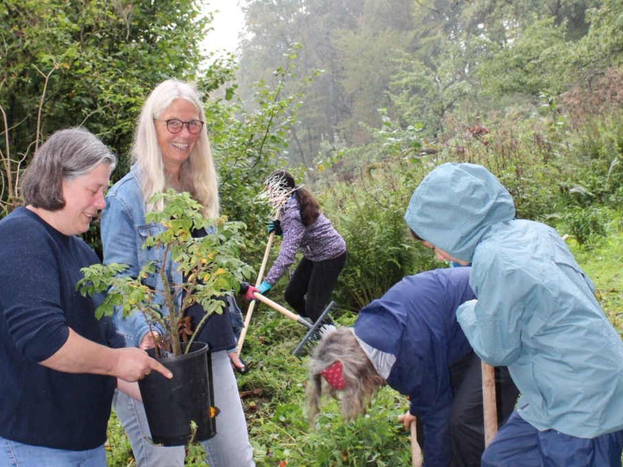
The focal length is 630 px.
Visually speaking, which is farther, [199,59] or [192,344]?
[199,59]

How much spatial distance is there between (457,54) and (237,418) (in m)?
30.4

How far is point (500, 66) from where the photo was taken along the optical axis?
23.4 m

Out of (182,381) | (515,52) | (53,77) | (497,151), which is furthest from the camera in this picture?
(515,52)

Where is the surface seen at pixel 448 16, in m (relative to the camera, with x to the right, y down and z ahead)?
(7.97, -12.67, 36.77)

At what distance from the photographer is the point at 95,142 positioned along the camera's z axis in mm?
2082

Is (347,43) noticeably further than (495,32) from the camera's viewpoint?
Yes

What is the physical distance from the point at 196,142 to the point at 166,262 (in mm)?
586

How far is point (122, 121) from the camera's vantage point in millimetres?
5989

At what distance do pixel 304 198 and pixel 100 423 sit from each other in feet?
13.0

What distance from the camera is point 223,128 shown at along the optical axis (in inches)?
246

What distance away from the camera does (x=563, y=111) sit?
42.9ft

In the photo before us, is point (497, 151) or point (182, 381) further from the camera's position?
point (497, 151)

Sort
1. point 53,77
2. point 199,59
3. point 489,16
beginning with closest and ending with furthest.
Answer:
1. point 53,77
2. point 199,59
3. point 489,16

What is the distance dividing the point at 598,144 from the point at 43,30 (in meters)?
7.62

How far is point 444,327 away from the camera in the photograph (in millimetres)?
2733

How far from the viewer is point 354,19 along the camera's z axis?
141 ft

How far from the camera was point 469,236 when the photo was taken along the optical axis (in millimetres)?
2206

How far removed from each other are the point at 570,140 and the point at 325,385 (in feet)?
27.1

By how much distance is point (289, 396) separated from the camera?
4.95 metres

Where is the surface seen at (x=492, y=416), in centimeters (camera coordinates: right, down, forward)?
(71, 71, 246)

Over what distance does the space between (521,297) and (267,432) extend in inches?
113

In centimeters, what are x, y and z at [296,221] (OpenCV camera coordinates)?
(-14, -11, 581)
